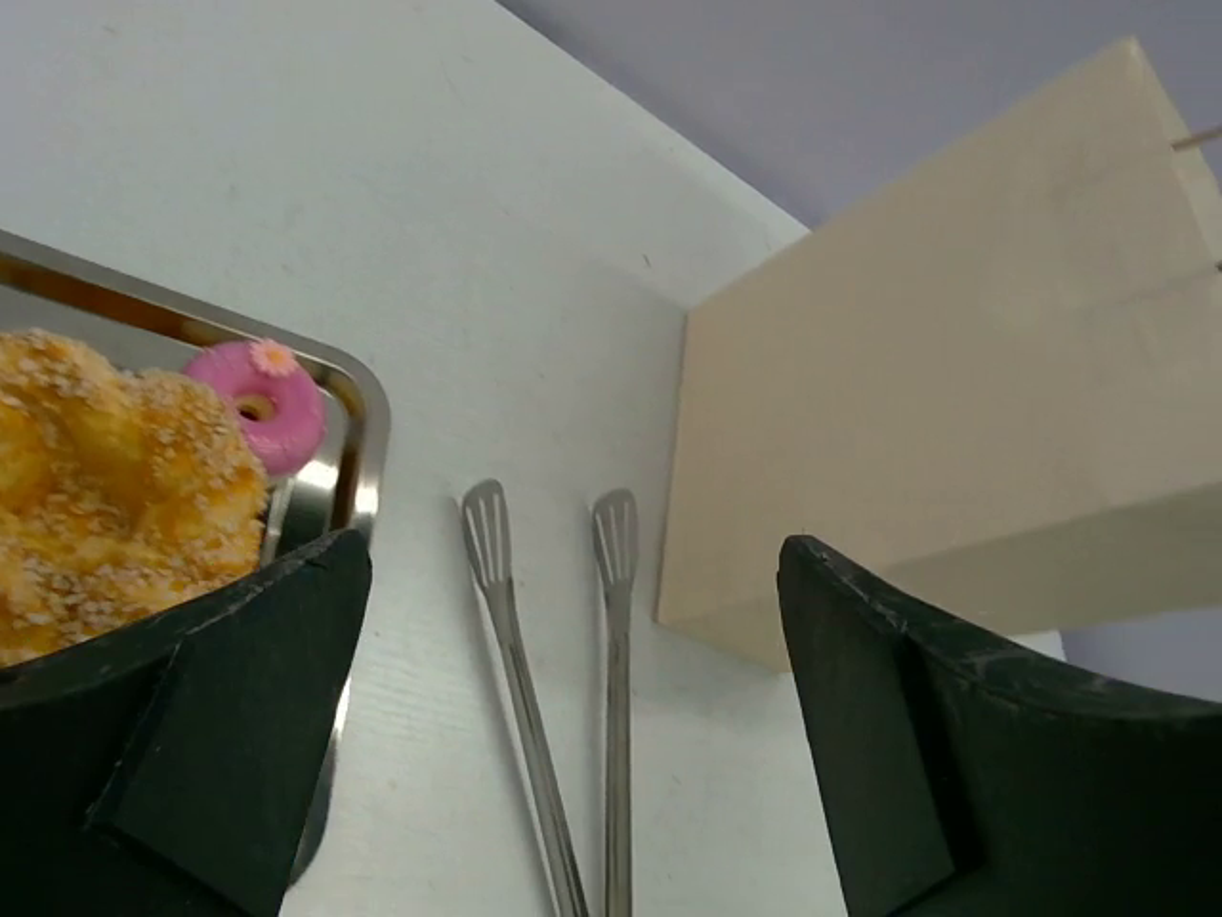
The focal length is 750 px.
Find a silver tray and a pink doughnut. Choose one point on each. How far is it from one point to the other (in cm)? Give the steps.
Silver tray: pixel (138, 323), depth ≈ 34.5 cm
Pink doughnut: pixel (273, 396), depth ≈ 34.2 cm
Offset in the image plane ≈ 7.3 cm
Depth offset = 34.5 - 34.2 = 0.3 cm
Total distance = sqrt(offset in the image plane^2 + depth offset^2) = sqrt(7.3^2 + 0.3^2) = 7.3 cm
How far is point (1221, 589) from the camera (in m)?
0.321
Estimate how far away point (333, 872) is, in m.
0.318
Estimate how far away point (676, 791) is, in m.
0.436
